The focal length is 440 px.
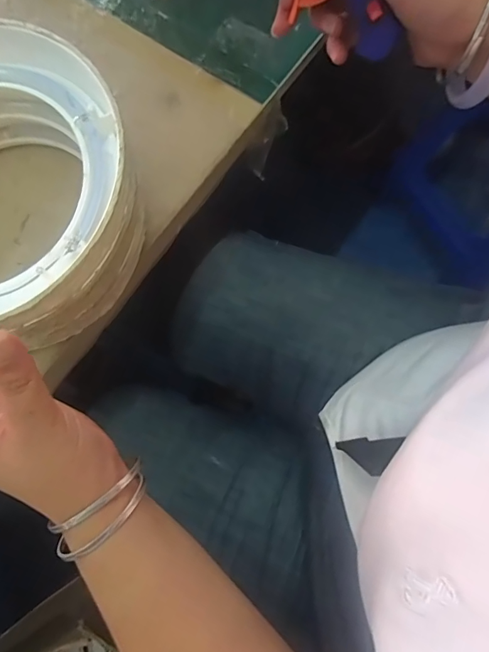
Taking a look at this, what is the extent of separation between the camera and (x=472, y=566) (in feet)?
0.557

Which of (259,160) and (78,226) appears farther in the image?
(259,160)

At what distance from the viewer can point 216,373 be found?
49.7 cm

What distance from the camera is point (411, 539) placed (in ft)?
0.621

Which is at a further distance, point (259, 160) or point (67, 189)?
point (259, 160)

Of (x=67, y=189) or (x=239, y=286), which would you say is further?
(x=239, y=286)

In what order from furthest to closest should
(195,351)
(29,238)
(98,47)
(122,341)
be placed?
(122,341)
(195,351)
(98,47)
(29,238)

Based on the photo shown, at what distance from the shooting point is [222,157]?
373mm

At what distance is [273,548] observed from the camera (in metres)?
0.378

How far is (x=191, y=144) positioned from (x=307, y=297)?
0.181 m

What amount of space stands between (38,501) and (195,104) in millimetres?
339

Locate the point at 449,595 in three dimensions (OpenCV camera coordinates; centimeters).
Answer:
(7.2, 9.8, 16.8)

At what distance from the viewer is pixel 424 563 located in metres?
0.181

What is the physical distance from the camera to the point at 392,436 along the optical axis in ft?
1.035

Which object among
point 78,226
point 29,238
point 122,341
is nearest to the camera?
point 78,226

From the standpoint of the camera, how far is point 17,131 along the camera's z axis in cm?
34.9

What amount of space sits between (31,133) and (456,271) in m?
1.059

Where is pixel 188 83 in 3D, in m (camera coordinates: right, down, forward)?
(-0.053, -0.214, 0.384)

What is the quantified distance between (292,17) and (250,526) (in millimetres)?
382

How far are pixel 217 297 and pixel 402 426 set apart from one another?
214 millimetres

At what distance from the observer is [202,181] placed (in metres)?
0.369

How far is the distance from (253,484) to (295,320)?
16.1cm

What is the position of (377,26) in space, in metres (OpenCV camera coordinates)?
(0.077, -0.178, 0.273)
